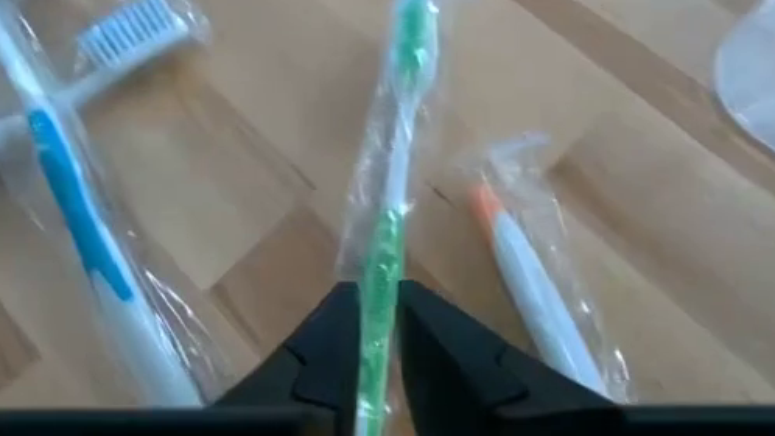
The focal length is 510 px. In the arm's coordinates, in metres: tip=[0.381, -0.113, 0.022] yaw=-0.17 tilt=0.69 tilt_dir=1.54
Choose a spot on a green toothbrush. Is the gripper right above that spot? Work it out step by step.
Green toothbrush: at (382, 267)
Where the gripper would land: (387, 314)
Error right in the image ≈ -0.001 m
Error up in the image ≈ 0.013 m
Image right, in the arm's axes = (cos(yaw), sin(yaw)) = (cos(-0.17), sin(-0.17)) = (0.986, -0.169)
Image up, in the arm's axes = (-sin(yaw), cos(yaw)) = (0.169, 0.986)
Move = error right · image right + error up · image up = -0.001 · (0.986, -0.169) + 0.013 · (0.169, 0.986) = (0.001, 0.013) m
Goal = tip + move = (0.381, -0.113) + (0.001, 0.013) = (0.382, -0.100) m
Length of the move = √(0.001² + 0.013²) = 0.013 m
Lined up (within 0.02 m)? 0.013 < 0.02, so yes
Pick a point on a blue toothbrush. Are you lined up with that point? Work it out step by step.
Blue toothbrush: at (64, 165)
Where the gripper would land: (387, 314)
Error right in the image ≈ -0.086 m
Error up in the image ≈ 0.038 m
Image right, in the arm's axes = (cos(yaw), sin(yaw)) = (cos(-0.17), sin(-0.17)) = (0.986, -0.169)
Image up, in the arm's axes = (-sin(yaw), cos(yaw)) = (0.169, 0.986)
Move = error right · image right + error up · image up = -0.086 · (0.986, -0.169) + 0.038 · (0.169, 0.986) = (-0.078, 0.052) m
Goal = tip + move = (0.381, -0.113) + (-0.078, 0.052) = (0.303, -0.061) m
Length of the move = √((-0.078)² + 0.052²) = 0.094 m
Lined up (within 0.02 m)? 0.094 ≥ 0.02, so no
